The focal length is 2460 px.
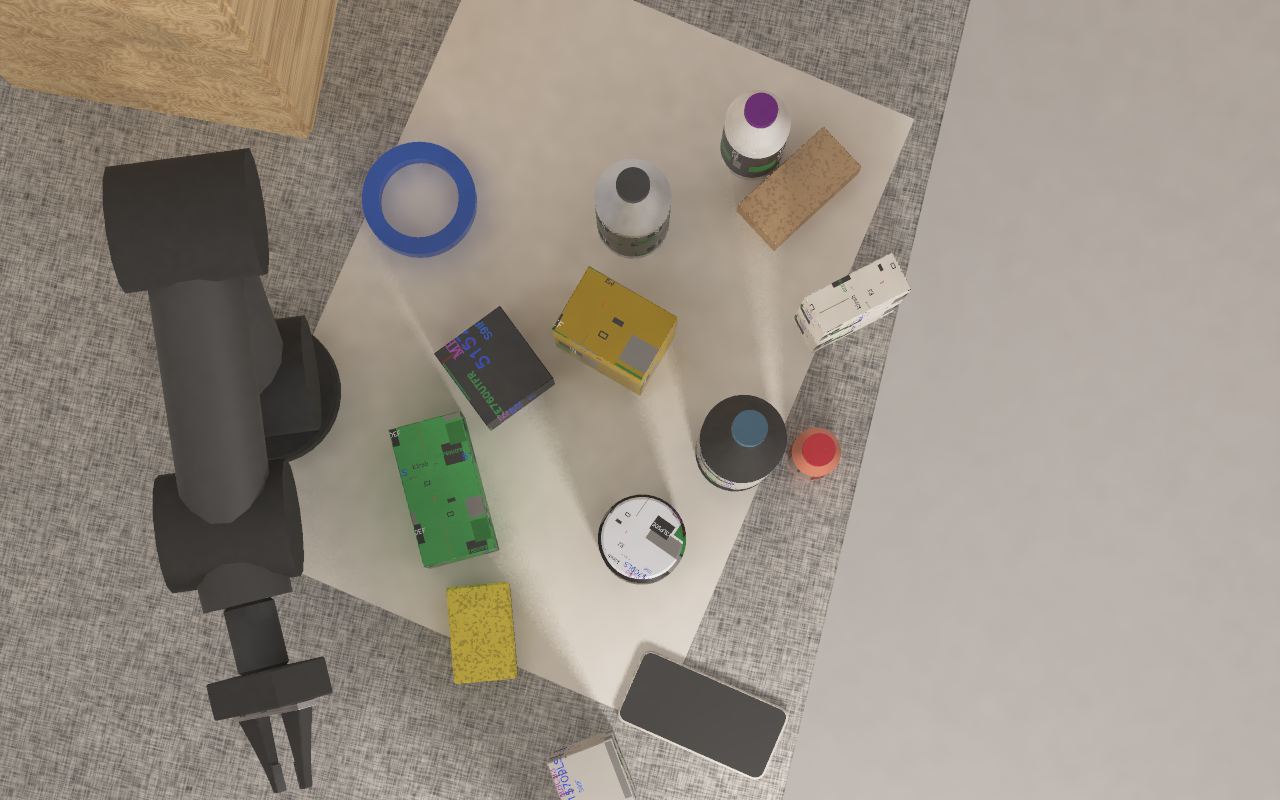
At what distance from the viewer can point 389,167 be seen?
92.26 inches

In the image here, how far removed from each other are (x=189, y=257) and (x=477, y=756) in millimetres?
615

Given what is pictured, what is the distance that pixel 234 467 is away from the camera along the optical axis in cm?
209.1

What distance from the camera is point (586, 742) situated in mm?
2239

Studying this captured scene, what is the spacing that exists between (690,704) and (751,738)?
66 millimetres

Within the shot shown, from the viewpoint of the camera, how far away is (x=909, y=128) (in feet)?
7.784

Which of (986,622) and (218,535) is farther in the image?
(986,622)

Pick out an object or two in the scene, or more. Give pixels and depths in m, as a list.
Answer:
- box [798,188]: 2.324 m
- jar [641,539]: 2.191 m

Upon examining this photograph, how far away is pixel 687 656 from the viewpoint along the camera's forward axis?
2.328 m

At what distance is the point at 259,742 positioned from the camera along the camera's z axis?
7.134ft

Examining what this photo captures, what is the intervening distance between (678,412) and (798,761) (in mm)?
841

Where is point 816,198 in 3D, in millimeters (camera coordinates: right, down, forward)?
(167, -191, 2324)

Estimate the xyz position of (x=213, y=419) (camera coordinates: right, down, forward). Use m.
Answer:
(-0.357, 0.016, 2.057)

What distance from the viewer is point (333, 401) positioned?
231.4 centimetres

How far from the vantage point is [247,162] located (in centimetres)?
197.5

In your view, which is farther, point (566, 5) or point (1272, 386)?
point (1272, 386)

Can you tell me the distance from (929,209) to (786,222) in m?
0.824

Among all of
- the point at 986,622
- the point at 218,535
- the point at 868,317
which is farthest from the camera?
the point at 986,622
